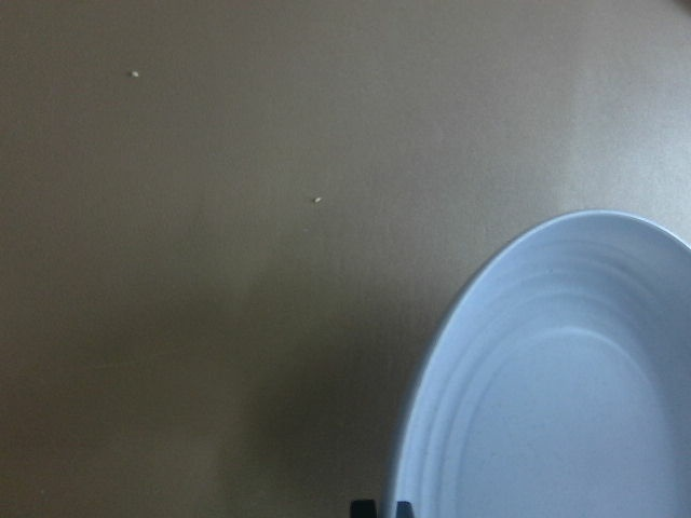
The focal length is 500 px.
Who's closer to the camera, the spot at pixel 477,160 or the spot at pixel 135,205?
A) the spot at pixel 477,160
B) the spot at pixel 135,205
B) the spot at pixel 135,205
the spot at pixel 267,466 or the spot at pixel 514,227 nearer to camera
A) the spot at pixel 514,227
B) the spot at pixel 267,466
B) the spot at pixel 267,466
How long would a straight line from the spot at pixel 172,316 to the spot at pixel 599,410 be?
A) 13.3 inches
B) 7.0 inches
B) 7.0 inches
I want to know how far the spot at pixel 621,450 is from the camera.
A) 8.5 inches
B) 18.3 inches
A) 8.5 inches
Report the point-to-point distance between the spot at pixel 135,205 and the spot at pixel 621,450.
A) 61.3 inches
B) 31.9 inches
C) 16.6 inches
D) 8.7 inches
D) 8.7 inches
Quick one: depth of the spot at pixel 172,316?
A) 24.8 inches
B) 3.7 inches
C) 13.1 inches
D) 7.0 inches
D) 7.0 inches
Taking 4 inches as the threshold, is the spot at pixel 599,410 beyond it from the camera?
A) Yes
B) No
A) Yes
